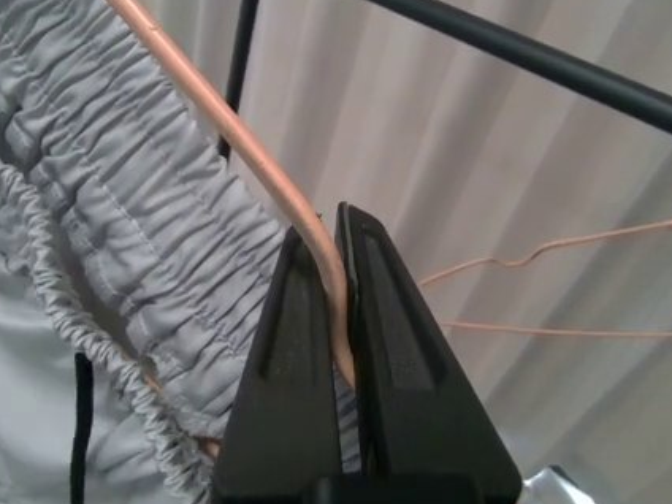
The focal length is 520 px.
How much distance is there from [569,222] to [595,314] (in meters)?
0.211

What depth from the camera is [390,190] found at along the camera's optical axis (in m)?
1.321

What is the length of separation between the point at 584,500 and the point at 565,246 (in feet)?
2.216

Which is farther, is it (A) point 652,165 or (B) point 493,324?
(B) point 493,324

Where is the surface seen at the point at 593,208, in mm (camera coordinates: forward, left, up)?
(1065, -505, 87)

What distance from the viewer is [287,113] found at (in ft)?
4.477

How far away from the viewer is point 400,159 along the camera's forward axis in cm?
126.9

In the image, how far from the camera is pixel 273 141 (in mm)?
1422

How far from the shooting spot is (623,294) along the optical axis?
109.8 centimetres

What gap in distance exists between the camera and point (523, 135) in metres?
1.081

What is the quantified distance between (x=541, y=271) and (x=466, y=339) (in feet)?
0.930

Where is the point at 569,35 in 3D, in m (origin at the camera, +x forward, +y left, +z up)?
(0.968, -0.424, 0.396)

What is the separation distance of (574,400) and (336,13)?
1053 mm

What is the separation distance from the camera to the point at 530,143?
3.535 feet

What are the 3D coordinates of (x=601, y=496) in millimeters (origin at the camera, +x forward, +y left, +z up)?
(1310, -637, -593)

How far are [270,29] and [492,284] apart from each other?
84.0 centimetres

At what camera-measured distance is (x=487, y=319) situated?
1310 millimetres

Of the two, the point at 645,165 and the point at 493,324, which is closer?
the point at 645,165

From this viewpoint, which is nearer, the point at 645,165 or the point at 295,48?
the point at 645,165

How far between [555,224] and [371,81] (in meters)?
0.521

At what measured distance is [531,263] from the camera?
118.9 cm
